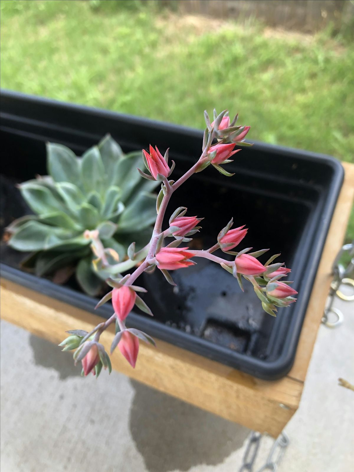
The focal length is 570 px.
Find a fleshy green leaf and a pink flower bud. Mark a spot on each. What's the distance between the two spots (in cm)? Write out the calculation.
Fleshy green leaf: pixel (37, 237), depth: about 44.3 cm
Pink flower bud: pixel (173, 258), depth: about 24.7 cm
Offset across the image: about 10.8 cm
Depth offset = 44.3 - 24.7 = 19.6 cm
Straight-line distance = sqrt(offset across the image^2 + depth offset^2) = sqrt(10.8^2 + 19.6^2) = 22.4 cm
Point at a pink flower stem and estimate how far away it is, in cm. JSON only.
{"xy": [159, 231], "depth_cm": 27.4}
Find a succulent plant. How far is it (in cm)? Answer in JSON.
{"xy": [84, 209], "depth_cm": 43.1}
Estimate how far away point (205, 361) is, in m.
0.35
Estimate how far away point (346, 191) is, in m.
0.41
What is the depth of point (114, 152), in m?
0.47
